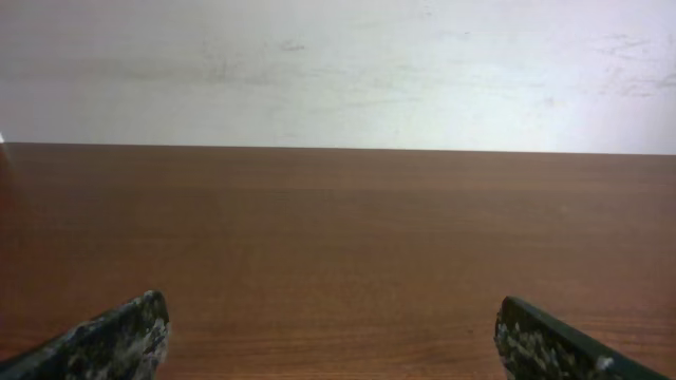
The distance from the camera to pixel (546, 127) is 62.3 centimeters.
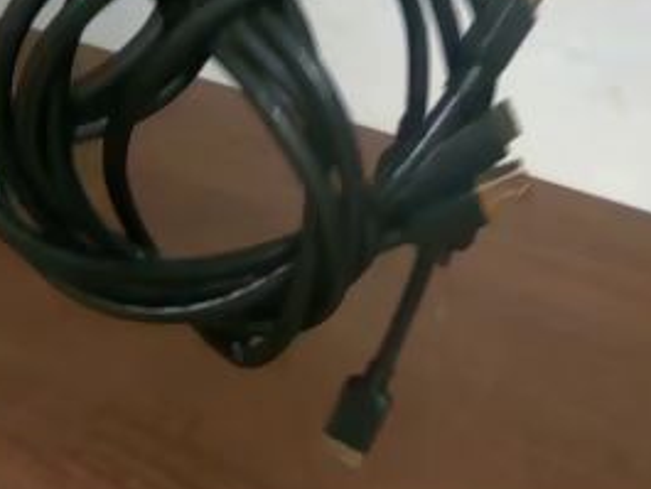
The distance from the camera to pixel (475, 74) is 17.8 centimeters.
